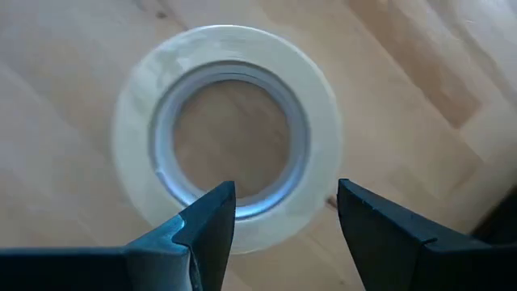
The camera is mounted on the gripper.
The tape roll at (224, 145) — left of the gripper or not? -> Yes.
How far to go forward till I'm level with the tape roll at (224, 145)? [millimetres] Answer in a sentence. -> The fingertips would draw level with the tape roll at (224, 145) after a forward move of 61 mm.
